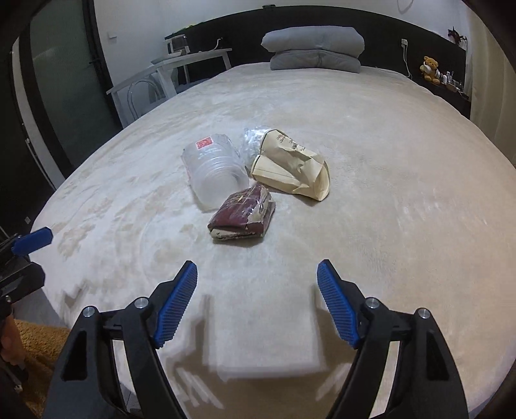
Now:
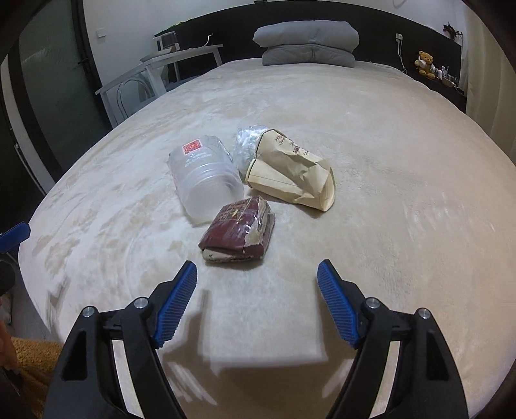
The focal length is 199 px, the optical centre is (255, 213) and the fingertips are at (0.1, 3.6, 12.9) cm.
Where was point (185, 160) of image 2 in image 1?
[198, 154]
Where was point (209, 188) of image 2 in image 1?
[218, 178]
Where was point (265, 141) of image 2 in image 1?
[268, 140]
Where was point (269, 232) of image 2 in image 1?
[269, 215]
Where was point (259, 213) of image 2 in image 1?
[261, 199]
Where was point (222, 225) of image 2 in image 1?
[229, 208]
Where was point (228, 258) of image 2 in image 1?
[233, 234]
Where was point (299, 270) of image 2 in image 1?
[294, 246]
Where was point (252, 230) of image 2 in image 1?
[254, 211]
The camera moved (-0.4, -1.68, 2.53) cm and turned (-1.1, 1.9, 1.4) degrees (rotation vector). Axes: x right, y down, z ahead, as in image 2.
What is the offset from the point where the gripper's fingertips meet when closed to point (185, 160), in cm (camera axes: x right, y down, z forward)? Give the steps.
Same point in image 1: (198, 154)
Lens distortion: small
With the camera's turn undone = (198, 154) rotated by (1.1, -1.9, -1.4) degrees = (189, 151)
Disparity in y = 151 - 160 = -9 px, too small to triangulate
Depth by eye ≈ 17.9 cm
Right of the camera ≈ -6.7 cm
Down from the camera ≈ -5.2 cm
From the fingertips = (right, down, depth) - fingertips = (-6.7, -5.2, 17.9) - (0.1, 3.6, 12.9) = (-6.8, -8.8, 5.0) cm
Between the fingers? no
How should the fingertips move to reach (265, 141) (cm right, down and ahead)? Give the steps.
Same point in image 1: (268, 140)
Lens distortion: small
With the camera's turn undone = (268, 140) rotated by (1.1, -1.9, -1.4) degrees = (260, 136)
Disparity in x = 260 - 265 = -5 px, too small to triangulate
Depth by eye ≈ 19.1 cm
Right of the camera ≈ 1.0 cm
Down from the camera ≈ -7.3 cm
From the fingertips = (right, down, depth) - fingertips = (1.0, -7.3, 19.1) - (0.1, 3.6, 12.9) = (0.9, -10.9, 6.2) cm
Between the fingers? no
